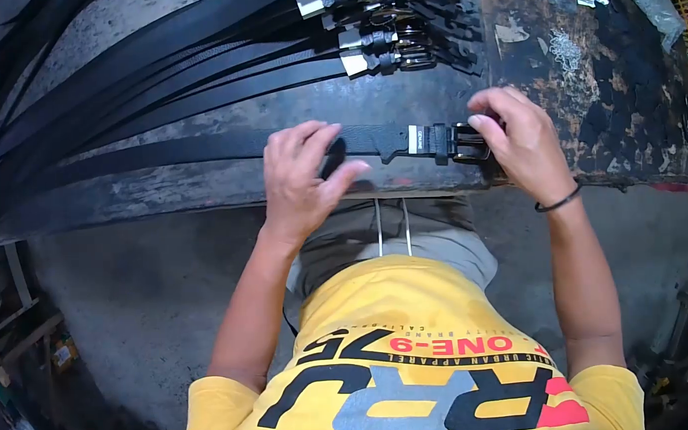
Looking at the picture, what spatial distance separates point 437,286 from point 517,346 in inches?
4.94

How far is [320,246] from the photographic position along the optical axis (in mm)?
540

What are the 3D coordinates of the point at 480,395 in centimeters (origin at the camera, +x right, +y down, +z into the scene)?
(9.9, 13.3, 18.1)

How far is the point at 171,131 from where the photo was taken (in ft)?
1.25

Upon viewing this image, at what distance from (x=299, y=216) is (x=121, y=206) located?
13.02 inches

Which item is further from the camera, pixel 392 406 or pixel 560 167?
pixel 560 167

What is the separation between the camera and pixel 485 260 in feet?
1.68

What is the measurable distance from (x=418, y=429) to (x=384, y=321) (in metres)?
0.12

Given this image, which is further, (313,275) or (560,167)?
(313,275)

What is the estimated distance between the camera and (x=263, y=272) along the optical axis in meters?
0.34

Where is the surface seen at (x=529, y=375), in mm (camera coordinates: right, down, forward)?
(146, 128, 187)

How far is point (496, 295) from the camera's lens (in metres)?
1.39

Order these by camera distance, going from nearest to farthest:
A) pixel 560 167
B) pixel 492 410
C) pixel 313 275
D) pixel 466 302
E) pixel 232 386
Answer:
1. pixel 492 410
2. pixel 560 167
3. pixel 232 386
4. pixel 466 302
5. pixel 313 275

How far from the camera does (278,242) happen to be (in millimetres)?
336

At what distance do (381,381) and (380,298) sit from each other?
0.452 feet

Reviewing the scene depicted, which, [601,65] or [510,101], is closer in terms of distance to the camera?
[510,101]

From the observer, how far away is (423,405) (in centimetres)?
17.8

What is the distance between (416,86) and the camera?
35.8 centimetres

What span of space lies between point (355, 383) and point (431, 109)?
1.046ft

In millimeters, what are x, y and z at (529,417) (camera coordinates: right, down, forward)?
(130, 145, 154)

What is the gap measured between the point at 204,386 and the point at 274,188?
0.23 m

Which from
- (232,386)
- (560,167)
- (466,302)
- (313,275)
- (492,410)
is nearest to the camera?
(492,410)

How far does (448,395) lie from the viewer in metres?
0.18
